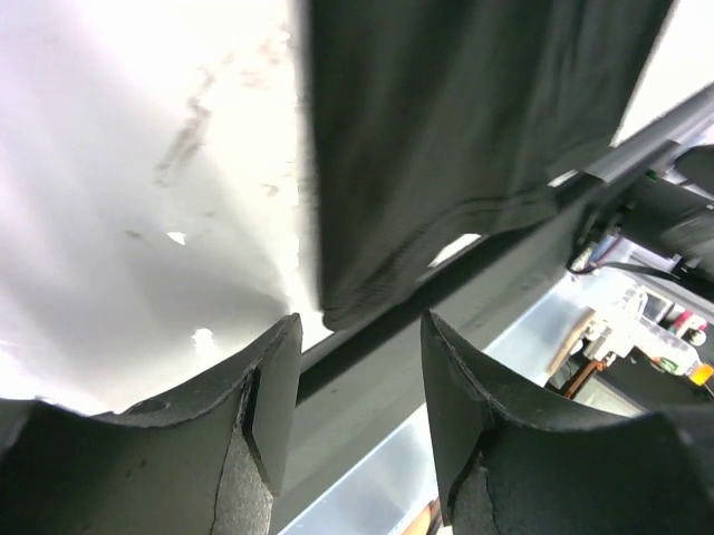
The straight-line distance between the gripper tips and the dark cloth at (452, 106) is 7.8 cm.
